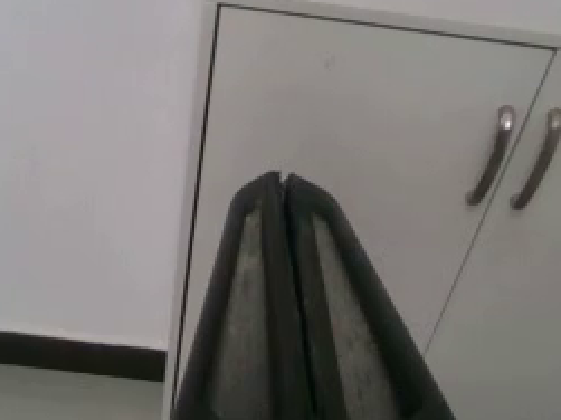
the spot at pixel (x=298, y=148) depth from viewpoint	22 inches
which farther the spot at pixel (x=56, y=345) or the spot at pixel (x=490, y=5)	The spot at pixel (x=56, y=345)
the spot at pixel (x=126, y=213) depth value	37 inches
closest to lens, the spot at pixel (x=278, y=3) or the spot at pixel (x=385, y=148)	The spot at pixel (x=278, y=3)
